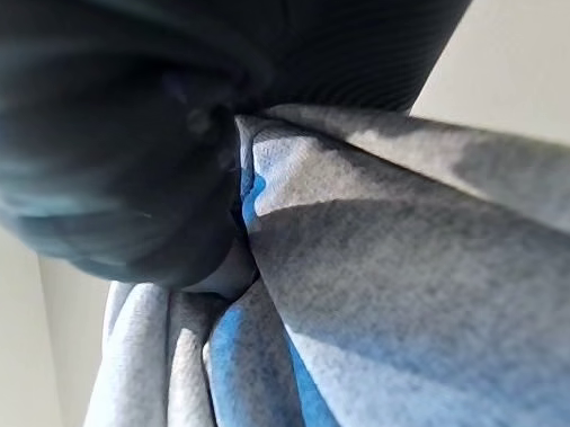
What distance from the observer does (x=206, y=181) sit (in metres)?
0.071

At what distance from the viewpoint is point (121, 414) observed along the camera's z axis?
3.38 inches

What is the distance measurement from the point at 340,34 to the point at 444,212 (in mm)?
44

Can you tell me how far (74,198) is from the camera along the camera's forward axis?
0.243 feet

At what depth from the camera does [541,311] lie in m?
0.068

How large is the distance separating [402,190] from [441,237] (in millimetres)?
14

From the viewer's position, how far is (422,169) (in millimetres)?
75

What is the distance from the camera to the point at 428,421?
75 millimetres

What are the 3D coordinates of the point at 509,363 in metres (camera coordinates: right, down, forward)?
(0.045, 0.030, 0.070)

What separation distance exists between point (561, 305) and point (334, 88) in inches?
2.72

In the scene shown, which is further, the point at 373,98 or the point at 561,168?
the point at 373,98

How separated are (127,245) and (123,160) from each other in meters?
0.022

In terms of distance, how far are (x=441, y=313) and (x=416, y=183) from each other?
3.0cm

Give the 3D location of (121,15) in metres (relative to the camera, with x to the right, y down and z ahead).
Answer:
(-0.025, -0.030, 0.057)

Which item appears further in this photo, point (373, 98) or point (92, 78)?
point (373, 98)

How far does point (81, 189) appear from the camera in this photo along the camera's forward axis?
0.236 feet

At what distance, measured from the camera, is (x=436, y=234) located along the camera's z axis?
75 millimetres

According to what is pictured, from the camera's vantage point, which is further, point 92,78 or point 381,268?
point 381,268

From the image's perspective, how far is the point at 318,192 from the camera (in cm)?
9.0

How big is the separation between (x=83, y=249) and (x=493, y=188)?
8.9 centimetres

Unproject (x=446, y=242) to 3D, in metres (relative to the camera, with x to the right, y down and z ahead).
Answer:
(0.034, 0.006, 0.075)
